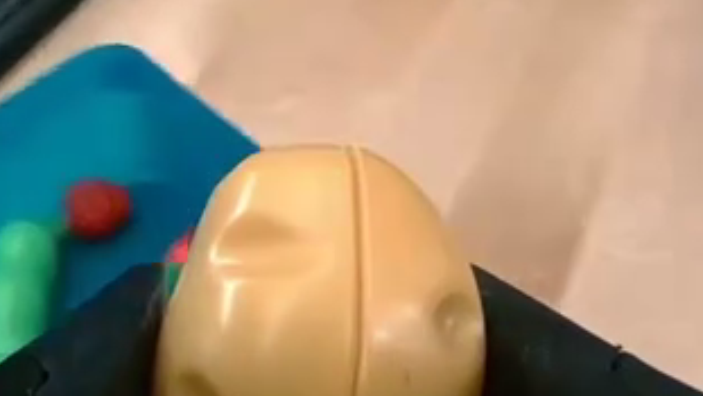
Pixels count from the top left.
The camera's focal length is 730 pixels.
Along the viewing direction, how far away is the tan potato @ [319, 349]? -> I'd estimate 0.074 metres.
Determine whether the spot at pixel [396, 281] or the spot at pixel [166, 62] is closer to the camera. -> It looks like the spot at pixel [396, 281] is nearer.
What is the depth value of the spot at pixel [326, 340]? -> 0.074 metres from the camera.
Is the spot at pixel [68, 324] in excess of 0.1 metres from the lens? -> No
Distance between the tan potato @ [319, 349] and the spot at pixel [68, 324] please -> Around 0.029 metres, point to point.
What's the straight distance from the spot at pixel [396, 281] over to the spot at pixel [21, 37]? -> Roughly 0.354 metres in a straight line.
Is the spot at pixel [566, 75] more than 0.2 metres from where the picture was taken? -> Yes
What's the depth to the spot at pixel [21, 37]? -> Its depth is about 0.367 metres.
